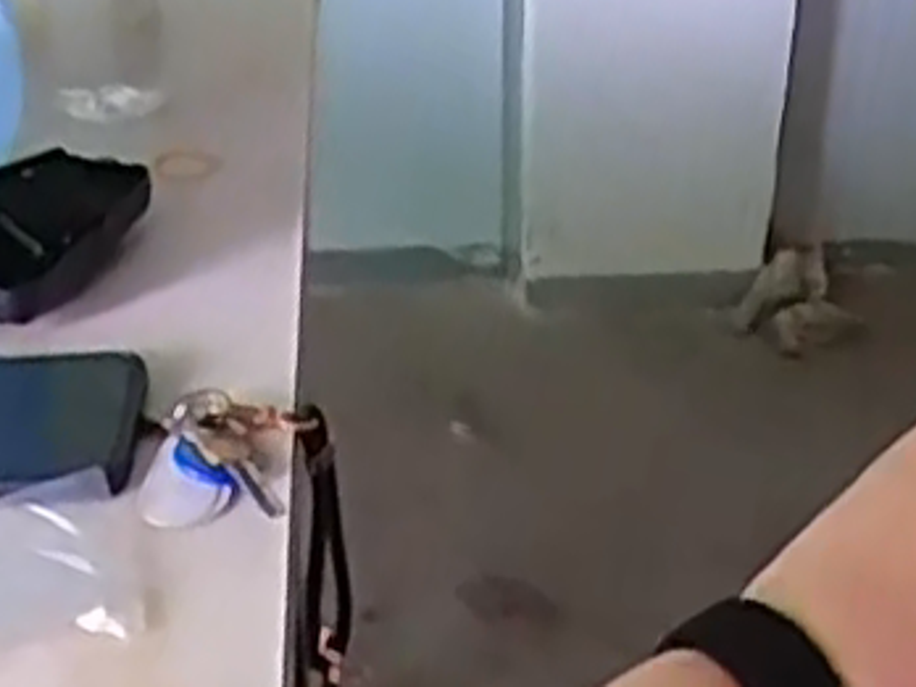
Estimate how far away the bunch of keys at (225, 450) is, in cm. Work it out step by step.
Edges: (137, 506), (284, 506)
True size ≈ 5.2 cm
Size in pixels = 284 - 137 = 147 px
Focal length ≈ 1490 px
Depth = focal length · true size / size in pixels = 1490 · 5.2 / 147 = 52.7 cm
